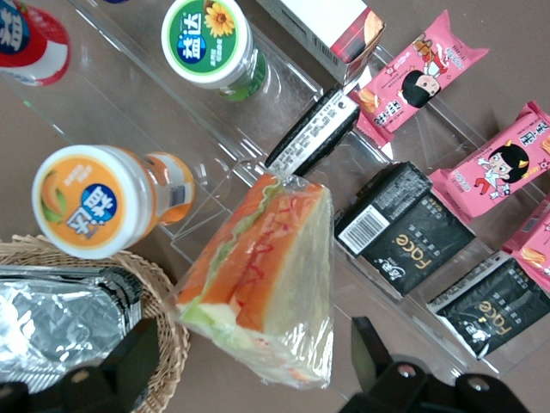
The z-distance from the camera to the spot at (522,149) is 28.5cm.
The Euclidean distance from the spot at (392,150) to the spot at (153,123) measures 26.9cm.
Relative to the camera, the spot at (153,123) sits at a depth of 37.6cm.
